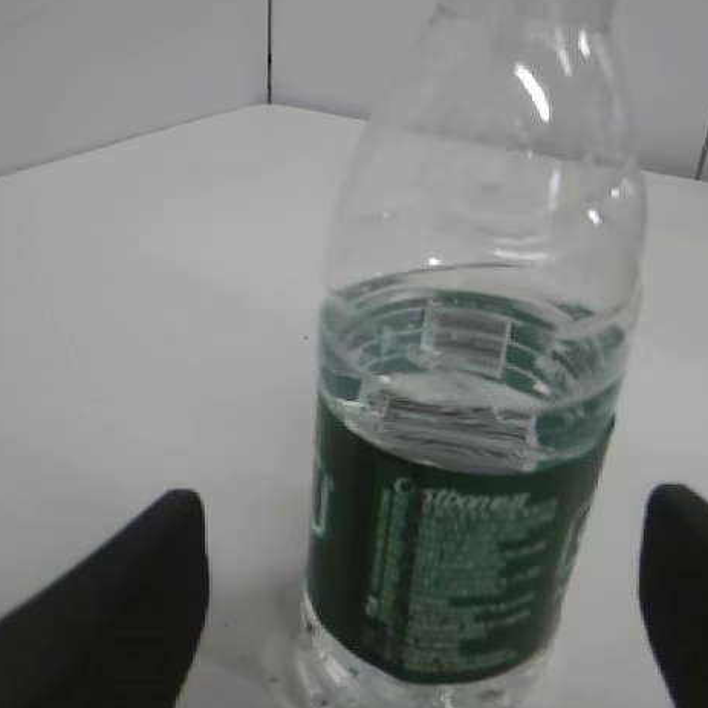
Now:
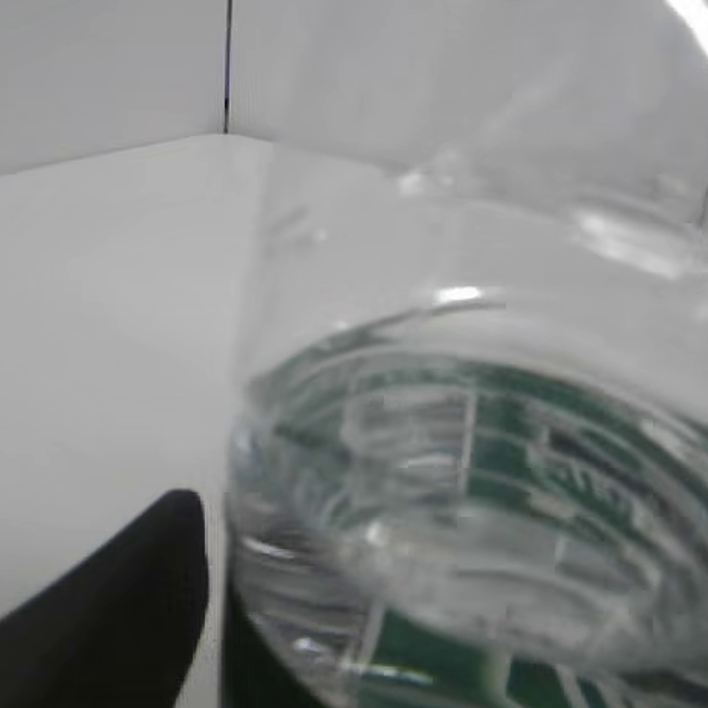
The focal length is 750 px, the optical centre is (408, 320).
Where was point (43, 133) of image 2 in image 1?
[110, 115]
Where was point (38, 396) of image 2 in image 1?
[139, 330]
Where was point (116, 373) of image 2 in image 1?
[193, 313]
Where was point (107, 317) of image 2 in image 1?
[181, 270]
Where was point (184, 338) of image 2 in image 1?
[241, 285]
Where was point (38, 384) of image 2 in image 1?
[137, 321]
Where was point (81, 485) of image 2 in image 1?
[179, 389]
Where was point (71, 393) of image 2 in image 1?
[162, 328]
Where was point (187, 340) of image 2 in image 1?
[244, 286]
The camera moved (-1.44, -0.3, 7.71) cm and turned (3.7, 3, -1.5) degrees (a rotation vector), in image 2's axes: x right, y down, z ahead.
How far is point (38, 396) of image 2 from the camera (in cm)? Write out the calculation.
Match in image 1: (139, 330)
Lens distortion: small
With the camera's turn undone = (139, 330) rotated by (-3.7, -3, 1.5) degrees = (92, 372)
Shift in x = 92 - 38 = 54 px
Pixels from centre = 92 - 408 = -316 px
Depth = (focal length · move right - pixels from centre · move ahead) / shift = (750 · (-1.44) - (-316) · 7.71) / 54 = (-1080 - (-2436.36)) / 54 = 1356.36 / 54 = 25.1 cm
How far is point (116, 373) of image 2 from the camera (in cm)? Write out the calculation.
Match in image 1: (193, 313)
Lens distortion: small
With the camera's turn undone = (193, 313) rotated by (-3.7, -3, 1.5) degrees = (149, 356)
Shift in x = 149 - 116 = 33 px
Pixels from centre = 149 - 408 = -259 px
Depth = (focal length · move right - pixels from centre · move ahead) / shift = (750 · (-1.44) - (-259) · 7.71) / 33 = (-1080 - (-1996.89)) / 33 = 916.89 / 33 = 27.8 cm
